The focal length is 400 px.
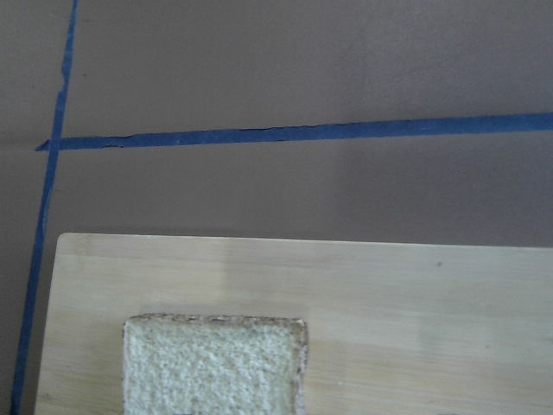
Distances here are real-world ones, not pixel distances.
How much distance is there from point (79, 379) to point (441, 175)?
26.4cm

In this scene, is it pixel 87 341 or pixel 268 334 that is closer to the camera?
pixel 268 334

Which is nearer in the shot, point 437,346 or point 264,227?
point 437,346

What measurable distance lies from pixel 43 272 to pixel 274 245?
18.7 centimetres

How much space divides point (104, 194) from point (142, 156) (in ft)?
0.134

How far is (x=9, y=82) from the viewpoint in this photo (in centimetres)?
35.4

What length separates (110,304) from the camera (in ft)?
0.875

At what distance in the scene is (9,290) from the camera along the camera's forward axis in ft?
1.014

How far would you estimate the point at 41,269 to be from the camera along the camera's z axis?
30.4cm

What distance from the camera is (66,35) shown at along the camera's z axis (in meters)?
0.344

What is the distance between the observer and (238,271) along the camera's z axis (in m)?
0.245

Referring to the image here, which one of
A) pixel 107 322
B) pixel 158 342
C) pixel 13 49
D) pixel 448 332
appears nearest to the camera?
pixel 448 332

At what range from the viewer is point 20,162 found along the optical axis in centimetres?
33.1

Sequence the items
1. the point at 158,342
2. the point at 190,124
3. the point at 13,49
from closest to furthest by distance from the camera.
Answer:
the point at 158,342 → the point at 190,124 → the point at 13,49

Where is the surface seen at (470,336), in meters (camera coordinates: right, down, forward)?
(0.097, 0.066, 0.202)

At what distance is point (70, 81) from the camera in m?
0.332

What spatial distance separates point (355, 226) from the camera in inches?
9.46

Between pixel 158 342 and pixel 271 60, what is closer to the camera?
pixel 158 342

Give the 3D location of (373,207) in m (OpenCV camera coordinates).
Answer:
(0.058, 0.001, 0.239)

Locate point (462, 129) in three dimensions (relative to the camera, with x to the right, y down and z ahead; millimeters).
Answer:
(108, -45, 233)

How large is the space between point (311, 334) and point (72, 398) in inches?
6.67

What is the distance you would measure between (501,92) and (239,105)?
16.4 cm

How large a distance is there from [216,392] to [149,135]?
184 mm
